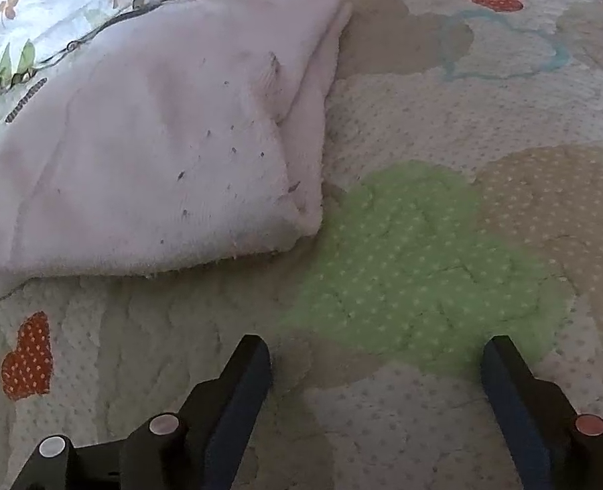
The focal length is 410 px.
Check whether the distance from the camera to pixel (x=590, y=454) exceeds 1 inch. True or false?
true
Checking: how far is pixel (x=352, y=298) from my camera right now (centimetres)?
13.6 centimetres
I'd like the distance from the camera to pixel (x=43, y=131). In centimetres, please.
19.8 centimetres
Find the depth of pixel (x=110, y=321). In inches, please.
6.3 inches
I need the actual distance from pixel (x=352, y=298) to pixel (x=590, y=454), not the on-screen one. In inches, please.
3.6 inches
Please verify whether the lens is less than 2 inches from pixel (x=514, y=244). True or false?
false
